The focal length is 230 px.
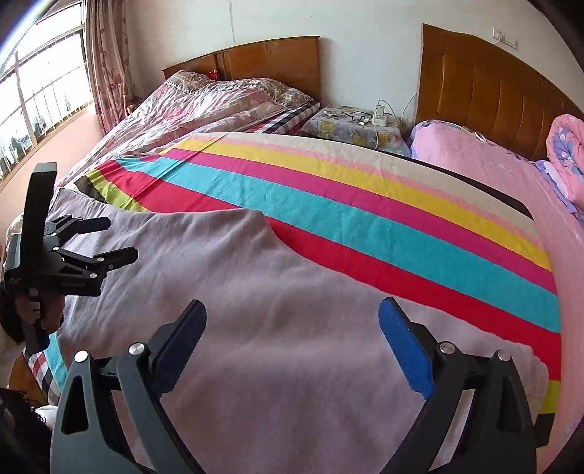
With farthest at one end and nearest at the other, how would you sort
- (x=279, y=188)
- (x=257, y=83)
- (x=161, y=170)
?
1. (x=257, y=83)
2. (x=161, y=170)
3. (x=279, y=188)

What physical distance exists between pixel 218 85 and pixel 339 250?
1600mm

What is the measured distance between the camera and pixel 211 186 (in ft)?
1.08

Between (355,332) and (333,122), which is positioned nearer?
(355,332)

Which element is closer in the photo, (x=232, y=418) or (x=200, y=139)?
(x=232, y=418)

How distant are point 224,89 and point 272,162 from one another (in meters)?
1.25

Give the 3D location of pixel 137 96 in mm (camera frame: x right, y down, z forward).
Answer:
(-1702, -1581, 1614)

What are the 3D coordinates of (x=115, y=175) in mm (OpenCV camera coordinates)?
(-475, -175, 444)

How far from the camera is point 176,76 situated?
1254mm

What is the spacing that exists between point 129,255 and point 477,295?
1.220 feet

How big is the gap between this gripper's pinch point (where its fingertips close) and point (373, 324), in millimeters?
76

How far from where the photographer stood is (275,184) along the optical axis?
0.32 meters

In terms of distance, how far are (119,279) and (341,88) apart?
1517mm

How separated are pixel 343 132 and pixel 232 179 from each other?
0.89 meters

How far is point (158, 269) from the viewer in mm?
222

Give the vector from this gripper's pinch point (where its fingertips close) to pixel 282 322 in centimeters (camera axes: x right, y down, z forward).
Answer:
(-1.0, 3.0, 4.6)

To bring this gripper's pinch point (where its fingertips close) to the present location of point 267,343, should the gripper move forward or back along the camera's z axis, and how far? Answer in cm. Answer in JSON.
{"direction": "forward", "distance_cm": 3.6}

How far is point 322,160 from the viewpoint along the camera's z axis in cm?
35.4

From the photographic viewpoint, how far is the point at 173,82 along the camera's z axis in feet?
4.11

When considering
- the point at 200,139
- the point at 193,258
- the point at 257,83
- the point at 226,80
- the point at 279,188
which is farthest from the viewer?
the point at 226,80

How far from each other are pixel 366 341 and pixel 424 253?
0.13m

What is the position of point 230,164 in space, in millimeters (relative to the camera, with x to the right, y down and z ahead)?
(-111, -137, 373)

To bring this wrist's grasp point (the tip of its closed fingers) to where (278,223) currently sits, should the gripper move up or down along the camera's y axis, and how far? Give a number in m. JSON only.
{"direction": "up", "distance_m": 0.057}

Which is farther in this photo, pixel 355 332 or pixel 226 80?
pixel 226 80

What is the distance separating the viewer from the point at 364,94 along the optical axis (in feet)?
3.82

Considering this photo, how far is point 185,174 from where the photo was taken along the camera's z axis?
37.2cm

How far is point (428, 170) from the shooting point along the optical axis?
325mm
